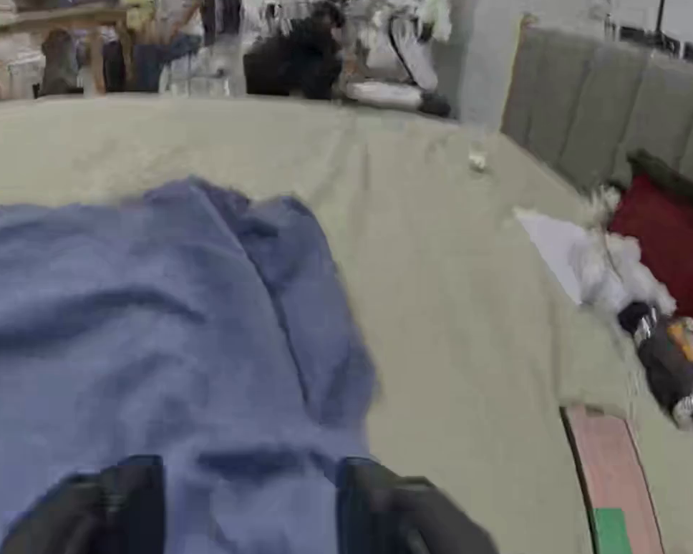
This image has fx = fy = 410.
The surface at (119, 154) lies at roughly 64.0 cm from the camera.
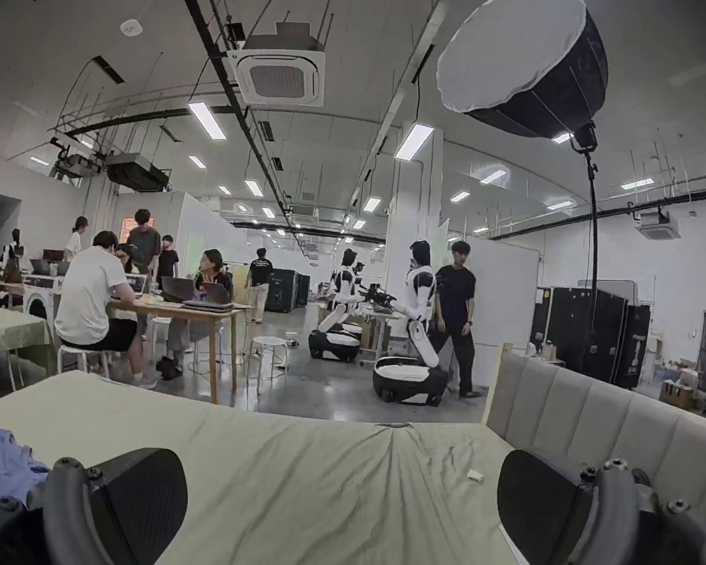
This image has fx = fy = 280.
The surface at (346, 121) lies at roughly 595.1 cm from the camera.
